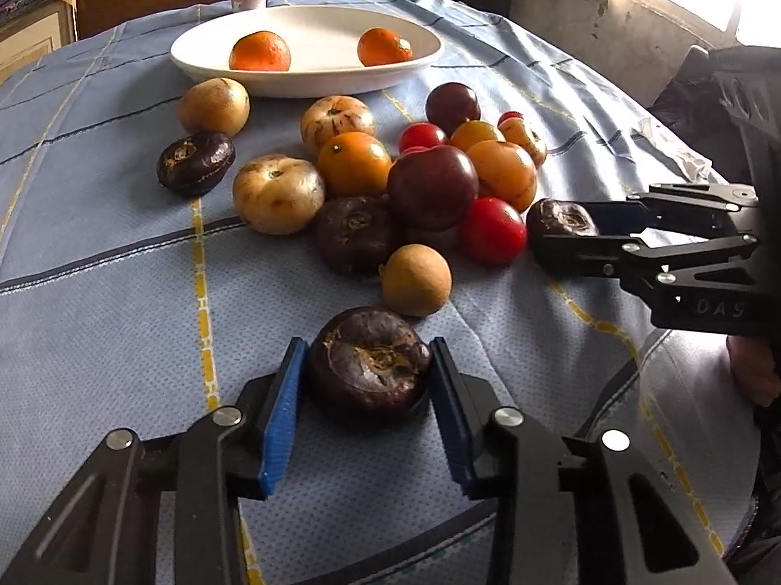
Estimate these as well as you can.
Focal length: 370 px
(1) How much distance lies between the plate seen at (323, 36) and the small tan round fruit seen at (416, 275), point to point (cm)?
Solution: 35.9 cm
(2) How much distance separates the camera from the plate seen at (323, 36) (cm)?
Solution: 36.9 cm
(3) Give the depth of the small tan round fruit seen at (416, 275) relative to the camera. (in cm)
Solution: 13.6 cm
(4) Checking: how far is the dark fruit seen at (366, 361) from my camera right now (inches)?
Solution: 4.3 in
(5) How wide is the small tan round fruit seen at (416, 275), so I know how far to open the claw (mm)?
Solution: 27 mm
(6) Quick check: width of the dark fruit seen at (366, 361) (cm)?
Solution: 3.7 cm
